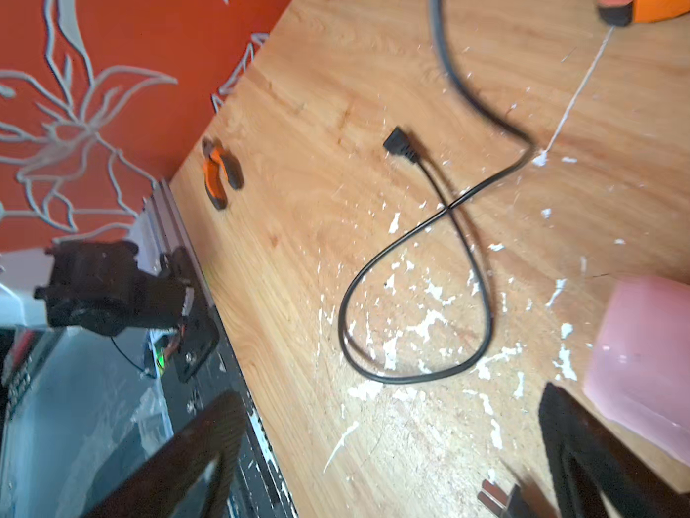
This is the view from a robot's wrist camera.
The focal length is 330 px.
Moving straight along its axis, the tool tip reaches the level of the black plug located at column 398, row 145 after 28.1 centimetres.
Measured left/right from the fingertips, the black plug located at column 398, row 145 sits 0.3 centimetres right.
